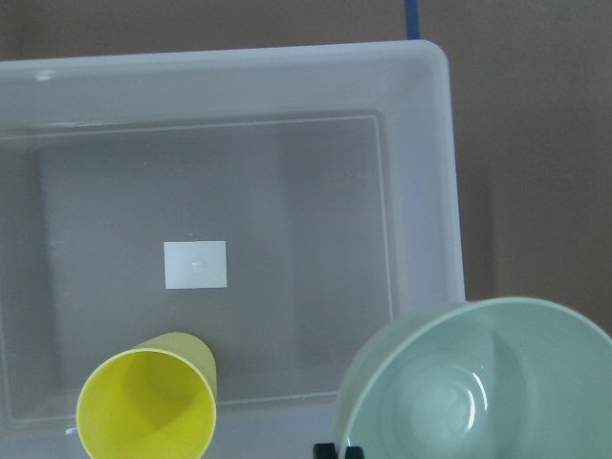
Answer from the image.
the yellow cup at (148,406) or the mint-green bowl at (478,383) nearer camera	the mint-green bowl
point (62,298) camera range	318 millimeters
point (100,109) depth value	300 millimeters
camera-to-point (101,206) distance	320 millimeters
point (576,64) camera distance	347 millimeters
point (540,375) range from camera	199 millimeters
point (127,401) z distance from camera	276 millimeters
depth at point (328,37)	332 millimeters
